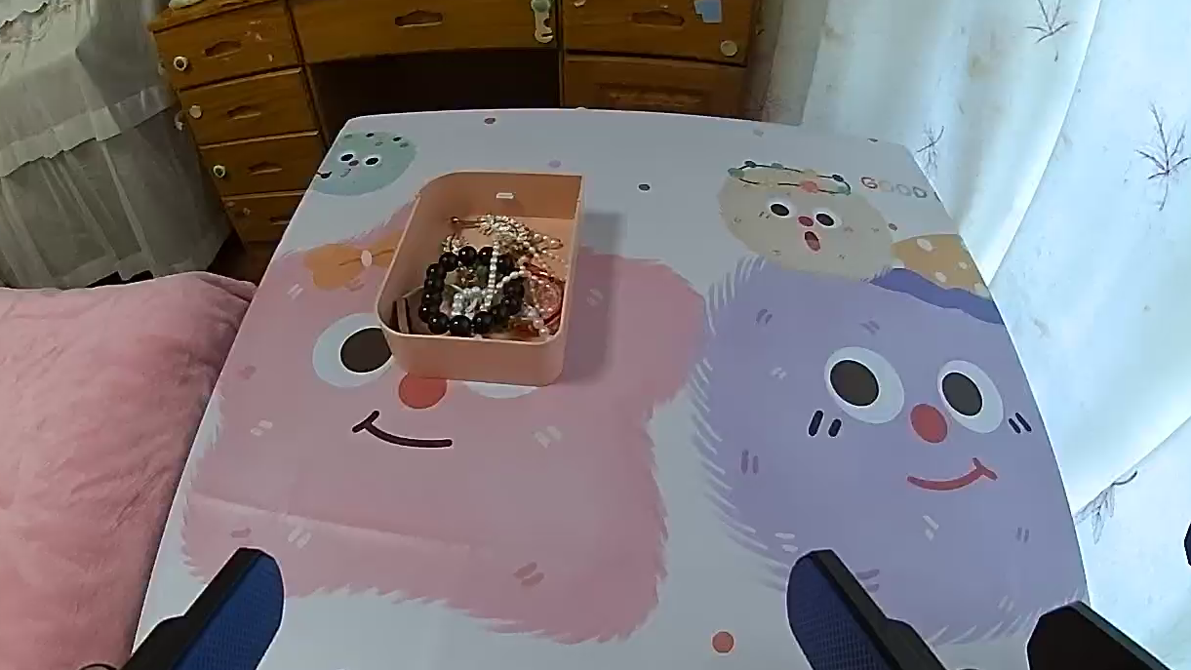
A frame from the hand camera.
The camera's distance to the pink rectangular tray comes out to 381 millimeters.
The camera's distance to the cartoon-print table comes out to 338 millimeters.
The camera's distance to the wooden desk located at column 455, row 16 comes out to 908 millimeters.
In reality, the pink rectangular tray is 140 millimeters wide.
